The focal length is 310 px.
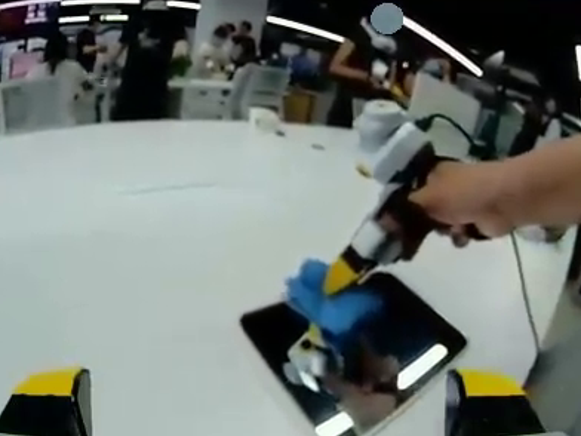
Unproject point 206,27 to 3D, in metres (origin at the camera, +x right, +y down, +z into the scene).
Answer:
(-1.224, -3.000, 4.138)

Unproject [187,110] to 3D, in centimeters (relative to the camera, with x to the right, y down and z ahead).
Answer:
(-93.5, -101.0, 269.2)

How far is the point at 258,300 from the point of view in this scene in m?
0.328

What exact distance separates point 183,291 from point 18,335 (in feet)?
0.608

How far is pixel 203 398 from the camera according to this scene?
20.9cm

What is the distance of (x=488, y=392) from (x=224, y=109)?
9.191 feet

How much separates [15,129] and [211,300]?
217.5 cm

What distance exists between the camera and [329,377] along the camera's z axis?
24.7cm

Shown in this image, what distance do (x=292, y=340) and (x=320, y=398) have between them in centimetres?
6.7

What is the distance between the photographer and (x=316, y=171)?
2.587 ft

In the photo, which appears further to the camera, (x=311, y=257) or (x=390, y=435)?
(x=311, y=257)

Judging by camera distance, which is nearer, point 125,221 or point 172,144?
point 125,221

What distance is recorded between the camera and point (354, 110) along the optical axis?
1710mm

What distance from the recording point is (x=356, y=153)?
1.092 m

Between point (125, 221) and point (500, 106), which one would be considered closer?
point (125, 221)

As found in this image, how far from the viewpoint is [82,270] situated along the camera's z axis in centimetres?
30.0

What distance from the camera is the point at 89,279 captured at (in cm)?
29.2

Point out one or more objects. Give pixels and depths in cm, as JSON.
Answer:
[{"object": "blue cleaning cloth", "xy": [340, 301], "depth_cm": 30.8}, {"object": "white bench", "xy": [126, 270], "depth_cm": 32.1}]
